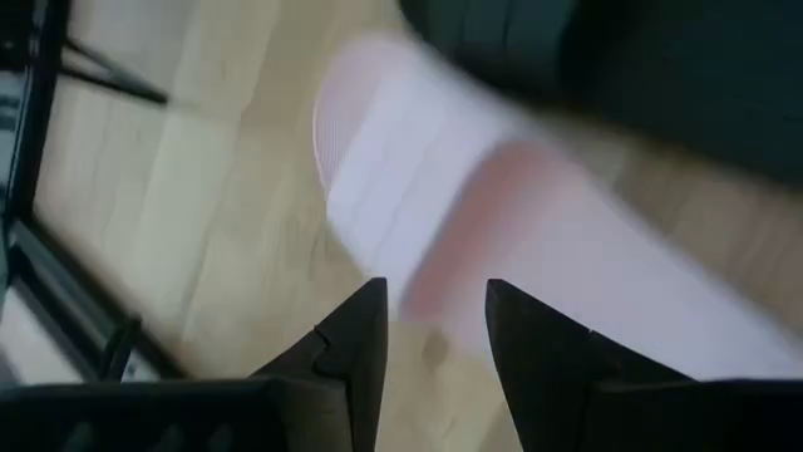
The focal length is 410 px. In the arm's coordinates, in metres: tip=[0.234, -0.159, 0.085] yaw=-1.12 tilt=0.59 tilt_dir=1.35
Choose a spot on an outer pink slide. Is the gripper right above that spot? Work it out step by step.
Outer pink slide: at (531, 236)
Where the gripper would land: (514, 271)
Gap right in the picture ≈ 0.007 m
Gap up in the picture ≈ 0.017 m
Picture right, in the arm's axes = (cos(yaw), sin(yaw)) = (cos(-1.12), sin(-1.12)) = (0.436, -0.900)
Picture up, in the arm's axes = (-sin(yaw), cos(yaw)) = (0.900, 0.436)
Move = gap right × picture right + gap up × picture up = 0.007 × (0.436, -0.900) + 0.017 × (0.900, 0.436) = (0.018, 0.001) m
Target = tip + move = (0.234, -0.159) + (0.018, 0.001) = (0.252, -0.158) m
Distance to move = √(0.018² + 0.001²) = 0.018 m
Lined up (within 0.02 m)? 0.018 < 0.02, so yes
